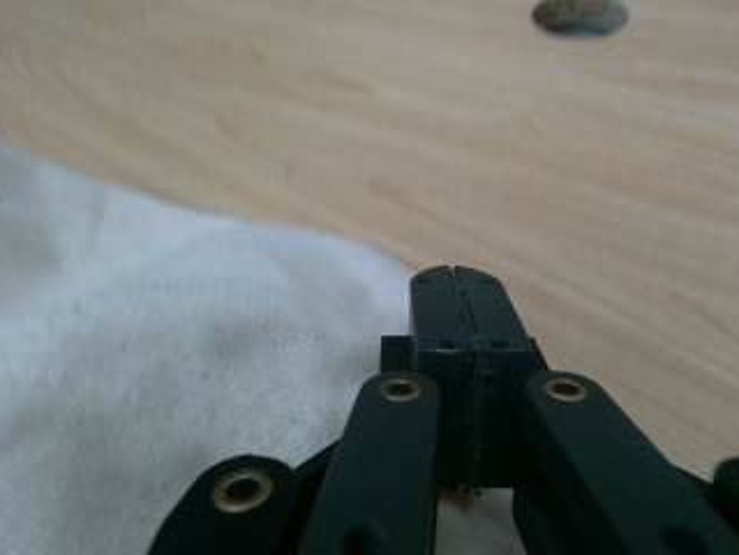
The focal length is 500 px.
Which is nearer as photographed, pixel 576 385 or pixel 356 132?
pixel 576 385

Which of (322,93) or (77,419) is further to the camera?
(322,93)

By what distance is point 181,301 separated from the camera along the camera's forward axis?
0.168 m

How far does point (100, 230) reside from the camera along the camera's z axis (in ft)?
0.678

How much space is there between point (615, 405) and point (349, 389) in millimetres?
88

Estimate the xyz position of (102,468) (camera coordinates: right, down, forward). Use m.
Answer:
(-0.070, 0.051, 0.137)

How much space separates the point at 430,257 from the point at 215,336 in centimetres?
7.5

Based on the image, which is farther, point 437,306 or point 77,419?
point 77,419

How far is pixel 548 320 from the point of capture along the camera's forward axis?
154 millimetres

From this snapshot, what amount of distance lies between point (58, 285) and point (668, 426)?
0.207 m

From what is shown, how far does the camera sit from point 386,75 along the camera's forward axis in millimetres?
246

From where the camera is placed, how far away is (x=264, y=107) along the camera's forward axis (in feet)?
0.800

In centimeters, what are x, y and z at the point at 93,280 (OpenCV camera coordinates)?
(-9.8, 0.1, 18.5)

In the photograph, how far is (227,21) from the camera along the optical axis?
0.988 feet

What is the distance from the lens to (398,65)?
0.250 metres

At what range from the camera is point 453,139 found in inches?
8.29

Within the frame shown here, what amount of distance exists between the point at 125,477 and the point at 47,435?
27 mm

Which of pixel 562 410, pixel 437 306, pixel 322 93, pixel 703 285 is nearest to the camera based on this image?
pixel 562 410

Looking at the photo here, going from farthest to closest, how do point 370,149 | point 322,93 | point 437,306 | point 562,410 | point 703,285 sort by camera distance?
1. point 322,93
2. point 370,149
3. point 703,285
4. point 437,306
5. point 562,410

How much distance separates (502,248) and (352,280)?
5.4 cm

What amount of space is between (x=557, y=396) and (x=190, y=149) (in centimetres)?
20.9

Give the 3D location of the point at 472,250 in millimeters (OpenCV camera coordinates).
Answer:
(36, -9, 174)

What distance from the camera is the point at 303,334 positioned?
15.6 cm
